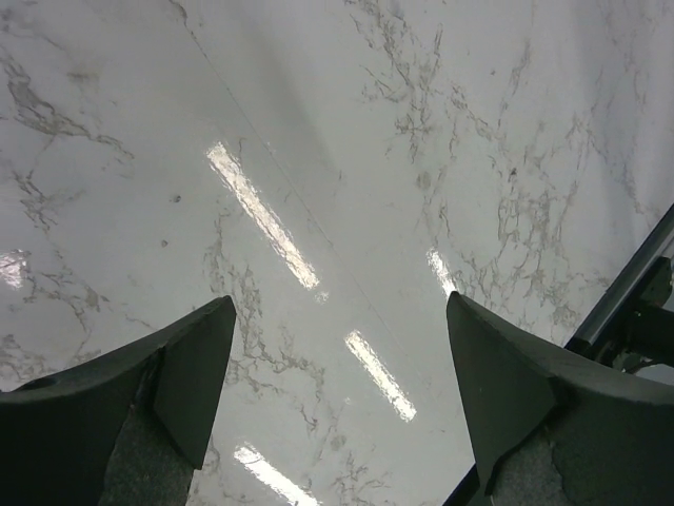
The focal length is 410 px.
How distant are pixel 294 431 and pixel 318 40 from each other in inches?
9.34

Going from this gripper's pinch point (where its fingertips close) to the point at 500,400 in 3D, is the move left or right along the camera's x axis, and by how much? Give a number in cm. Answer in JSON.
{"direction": "right", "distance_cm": 4.0}

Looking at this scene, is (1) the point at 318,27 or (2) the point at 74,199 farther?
(1) the point at 318,27

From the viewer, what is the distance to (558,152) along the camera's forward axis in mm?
360

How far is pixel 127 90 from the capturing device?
178 millimetres

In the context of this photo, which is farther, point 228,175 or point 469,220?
point 469,220

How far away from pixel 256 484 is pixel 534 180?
12.43 inches

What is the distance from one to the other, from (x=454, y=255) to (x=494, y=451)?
222 mm

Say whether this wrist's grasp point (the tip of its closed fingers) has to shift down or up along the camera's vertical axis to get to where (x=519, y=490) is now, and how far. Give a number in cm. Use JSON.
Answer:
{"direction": "down", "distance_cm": 3.3}

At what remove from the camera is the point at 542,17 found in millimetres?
310

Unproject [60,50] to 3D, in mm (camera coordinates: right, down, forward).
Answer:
(-112, -81, 163)

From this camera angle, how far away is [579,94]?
1.174ft

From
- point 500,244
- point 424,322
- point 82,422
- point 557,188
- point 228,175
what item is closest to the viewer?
point 82,422

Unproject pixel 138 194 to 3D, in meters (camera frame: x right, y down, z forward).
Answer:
(-0.094, -0.028, 0.189)

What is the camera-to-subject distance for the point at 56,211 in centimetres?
17.4

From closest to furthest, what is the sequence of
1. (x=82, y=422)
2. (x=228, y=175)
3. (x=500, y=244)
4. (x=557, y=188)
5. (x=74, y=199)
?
(x=82, y=422) → (x=74, y=199) → (x=228, y=175) → (x=500, y=244) → (x=557, y=188)

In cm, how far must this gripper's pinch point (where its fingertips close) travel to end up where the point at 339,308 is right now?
12.0

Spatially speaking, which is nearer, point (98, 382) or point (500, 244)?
point (98, 382)

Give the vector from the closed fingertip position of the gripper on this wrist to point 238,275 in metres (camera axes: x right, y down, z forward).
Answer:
(-0.055, -0.007, 0.076)

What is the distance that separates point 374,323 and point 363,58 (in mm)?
168

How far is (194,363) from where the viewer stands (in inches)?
4.34

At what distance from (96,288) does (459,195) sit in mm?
238

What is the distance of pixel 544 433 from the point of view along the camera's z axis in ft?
0.258

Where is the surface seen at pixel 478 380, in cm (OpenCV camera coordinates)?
(3.9, 3.6, 11.7)

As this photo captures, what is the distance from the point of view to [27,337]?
0.179 metres

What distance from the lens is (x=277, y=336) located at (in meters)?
0.248

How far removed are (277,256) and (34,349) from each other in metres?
0.121
